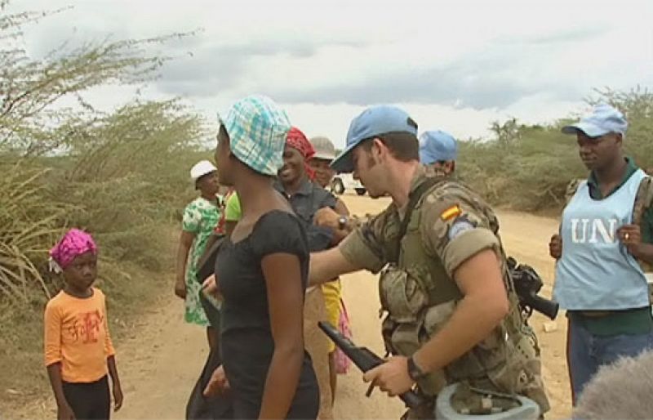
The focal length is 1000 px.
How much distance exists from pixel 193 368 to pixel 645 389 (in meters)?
7.37

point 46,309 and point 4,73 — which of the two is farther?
point 4,73

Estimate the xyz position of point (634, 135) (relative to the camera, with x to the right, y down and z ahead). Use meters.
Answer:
(6.80, -1.65, 22.09)

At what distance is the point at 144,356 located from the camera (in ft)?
30.2

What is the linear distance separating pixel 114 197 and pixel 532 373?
28.7ft

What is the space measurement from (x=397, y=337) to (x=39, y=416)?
470 centimetres

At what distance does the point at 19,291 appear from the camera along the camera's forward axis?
879 cm

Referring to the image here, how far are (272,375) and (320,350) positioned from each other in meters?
2.37

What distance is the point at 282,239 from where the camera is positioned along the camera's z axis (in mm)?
2928

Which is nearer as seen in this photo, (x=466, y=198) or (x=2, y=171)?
(x=466, y=198)

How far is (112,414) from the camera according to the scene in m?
7.00

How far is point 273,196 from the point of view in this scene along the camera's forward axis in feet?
10.0

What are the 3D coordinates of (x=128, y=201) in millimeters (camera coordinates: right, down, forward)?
(-2311, -100, 11695)

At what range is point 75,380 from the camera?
484 centimetres

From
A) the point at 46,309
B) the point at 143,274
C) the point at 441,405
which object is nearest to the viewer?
the point at 441,405

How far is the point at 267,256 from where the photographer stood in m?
2.91

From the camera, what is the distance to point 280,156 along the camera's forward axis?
10.2ft

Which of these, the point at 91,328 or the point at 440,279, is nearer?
the point at 440,279

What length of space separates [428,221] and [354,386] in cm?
479

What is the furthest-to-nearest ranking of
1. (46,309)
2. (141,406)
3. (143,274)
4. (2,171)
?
1. (143,274)
2. (2,171)
3. (141,406)
4. (46,309)

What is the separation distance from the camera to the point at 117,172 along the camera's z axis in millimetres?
12352

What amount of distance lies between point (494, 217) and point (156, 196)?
11.8 metres

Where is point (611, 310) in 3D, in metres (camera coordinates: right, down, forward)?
(1.23, 0.44, 4.34)
